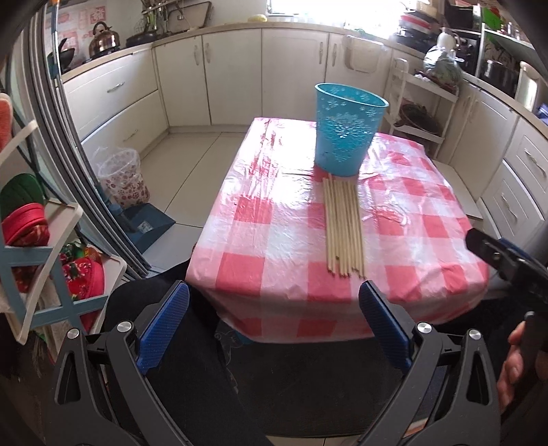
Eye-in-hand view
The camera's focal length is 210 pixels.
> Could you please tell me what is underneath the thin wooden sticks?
The sticks are lying on a red-and-white checked cloth that covers the table.
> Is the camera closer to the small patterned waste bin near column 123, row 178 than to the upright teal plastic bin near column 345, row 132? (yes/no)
No.
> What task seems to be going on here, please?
Handling or arranging items on a table, it seems.
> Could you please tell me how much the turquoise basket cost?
I'm sorry, but the photo can't show what the basket cost.
